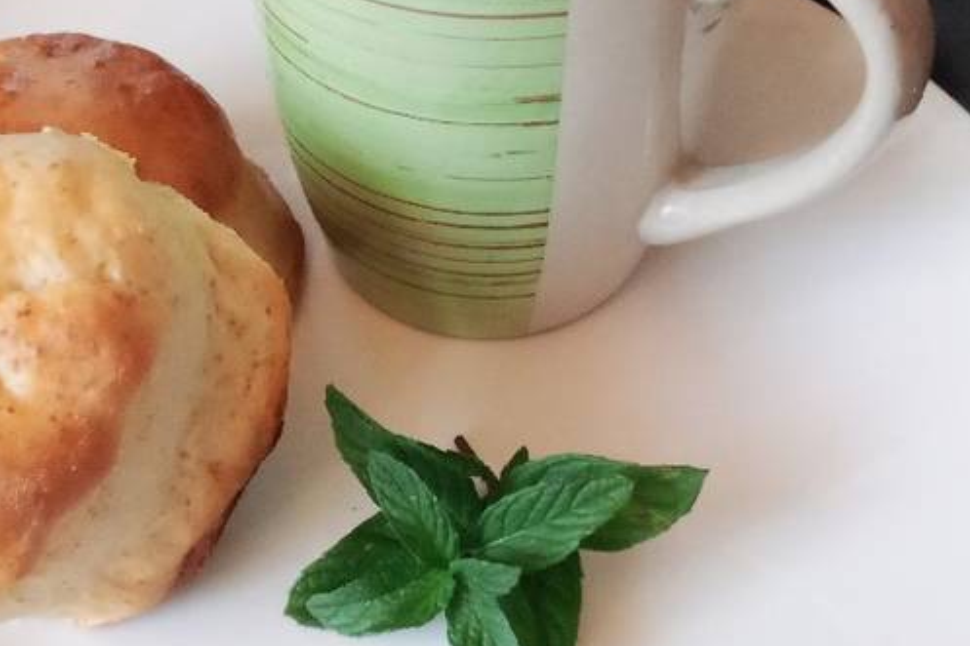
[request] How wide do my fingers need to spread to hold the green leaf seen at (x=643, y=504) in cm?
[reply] 1.2 centimetres
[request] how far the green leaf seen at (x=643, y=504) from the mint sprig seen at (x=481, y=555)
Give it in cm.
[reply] 2.5 centimetres
